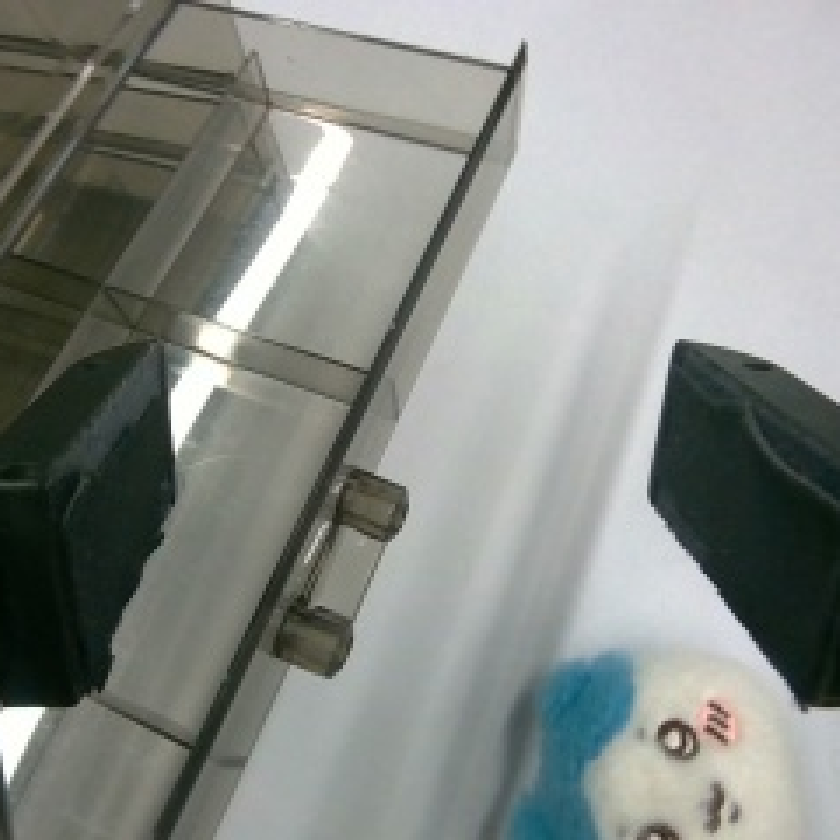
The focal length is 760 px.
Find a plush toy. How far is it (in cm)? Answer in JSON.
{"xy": [666, 757], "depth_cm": 15.7}
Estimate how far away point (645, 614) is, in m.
0.200
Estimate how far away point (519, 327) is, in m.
0.242
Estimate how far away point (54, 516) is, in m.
0.073
